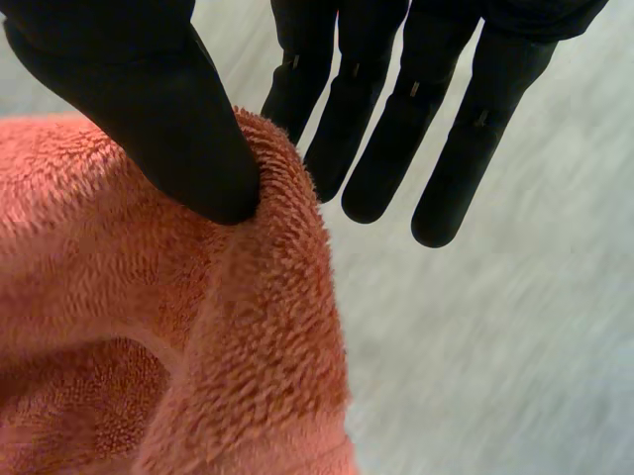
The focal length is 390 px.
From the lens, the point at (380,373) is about 564 mm away.
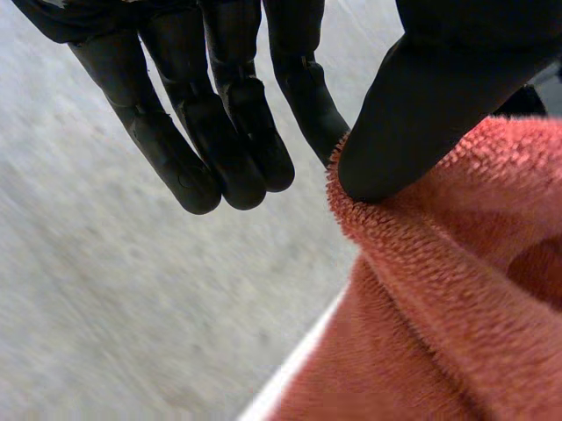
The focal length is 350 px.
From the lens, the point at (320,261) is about 834 mm away.
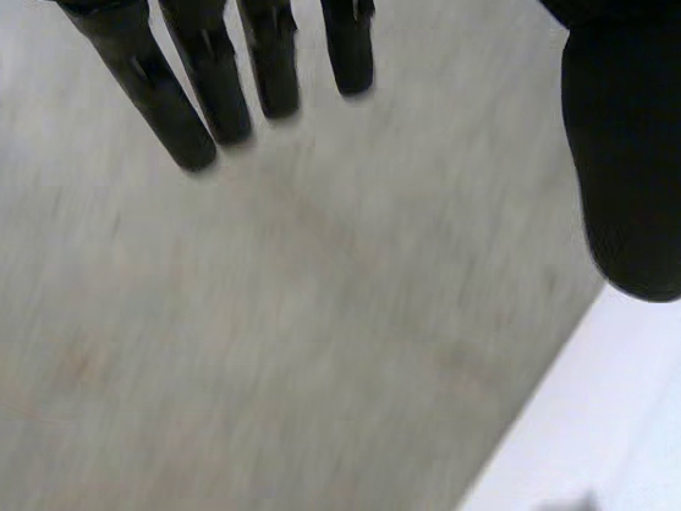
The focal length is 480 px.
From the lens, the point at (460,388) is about 574 mm away.
